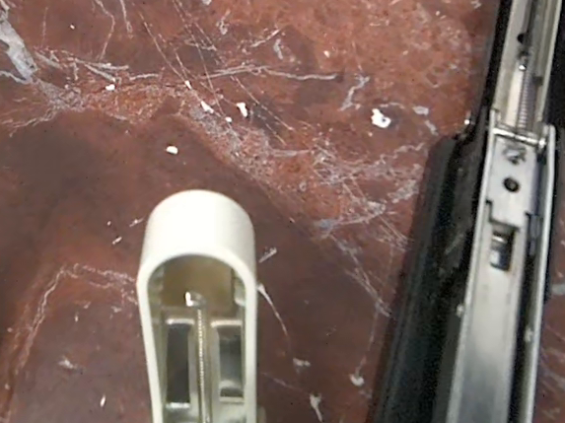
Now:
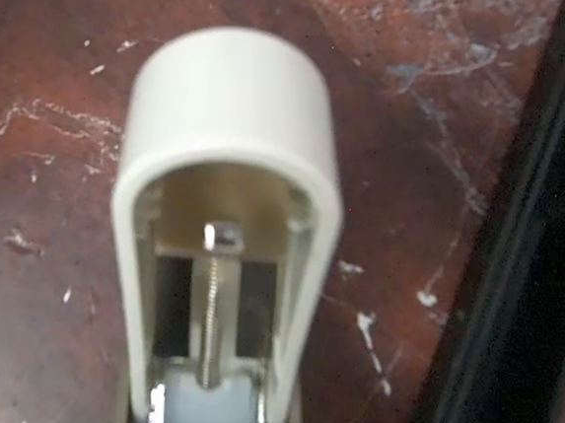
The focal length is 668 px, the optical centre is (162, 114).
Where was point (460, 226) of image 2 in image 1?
[374, 326]
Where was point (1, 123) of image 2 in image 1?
[52, 282]
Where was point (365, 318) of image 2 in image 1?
[315, 399]
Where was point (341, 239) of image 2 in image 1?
[293, 343]
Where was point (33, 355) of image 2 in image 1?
out of view
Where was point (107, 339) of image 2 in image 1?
out of view
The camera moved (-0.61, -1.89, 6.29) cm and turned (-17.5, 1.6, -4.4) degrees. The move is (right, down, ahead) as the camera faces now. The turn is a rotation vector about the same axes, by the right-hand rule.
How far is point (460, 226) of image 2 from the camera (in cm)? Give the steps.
In image 1: (374, 326)
Lens distortion: small, but non-square pixels can throw off triangulation
Depth ≈ 12.4 cm
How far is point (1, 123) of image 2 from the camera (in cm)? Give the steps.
In image 1: (52, 282)
Lens distortion: small, but non-square pixels can throw off triangulation
Depth ≈ 13.3 cm
